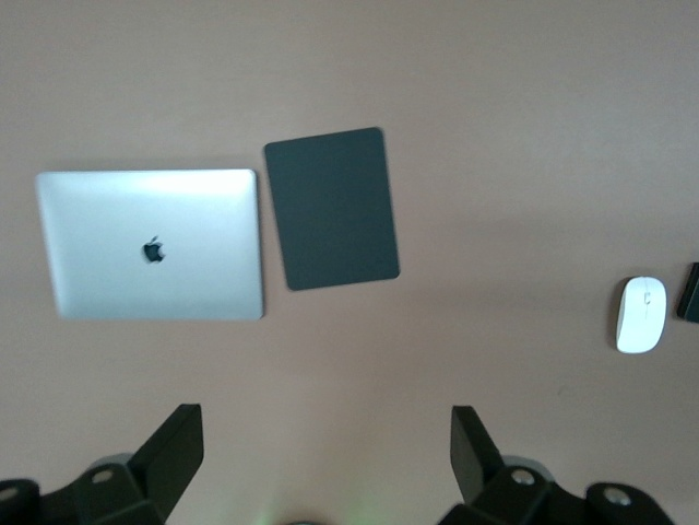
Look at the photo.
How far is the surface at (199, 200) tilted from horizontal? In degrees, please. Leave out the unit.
2
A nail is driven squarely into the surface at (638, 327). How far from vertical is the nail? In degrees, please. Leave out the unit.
6
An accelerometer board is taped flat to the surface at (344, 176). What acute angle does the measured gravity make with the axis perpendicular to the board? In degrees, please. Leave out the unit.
0
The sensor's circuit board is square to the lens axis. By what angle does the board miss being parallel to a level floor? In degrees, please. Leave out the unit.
11
